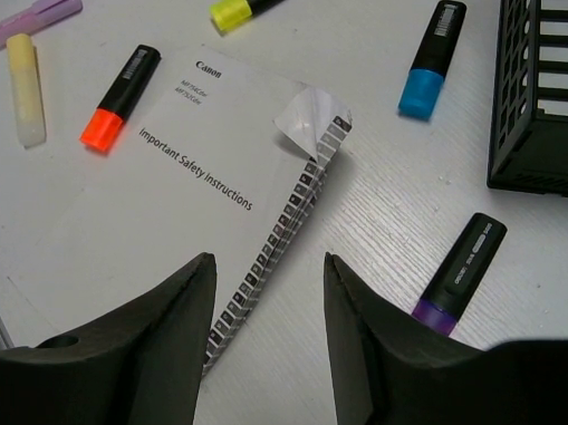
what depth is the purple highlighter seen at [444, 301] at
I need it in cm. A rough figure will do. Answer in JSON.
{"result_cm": 28}
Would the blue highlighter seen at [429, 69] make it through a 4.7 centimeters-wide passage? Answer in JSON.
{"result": true}
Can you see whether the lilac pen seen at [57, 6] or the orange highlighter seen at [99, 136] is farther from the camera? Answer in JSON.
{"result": "lilac pen"}
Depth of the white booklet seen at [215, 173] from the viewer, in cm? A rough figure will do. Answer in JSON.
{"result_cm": 34}
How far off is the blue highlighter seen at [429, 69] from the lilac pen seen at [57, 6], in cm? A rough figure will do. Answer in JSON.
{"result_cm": 36}
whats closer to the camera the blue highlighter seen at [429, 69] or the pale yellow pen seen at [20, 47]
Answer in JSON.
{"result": "blue highlighter"}
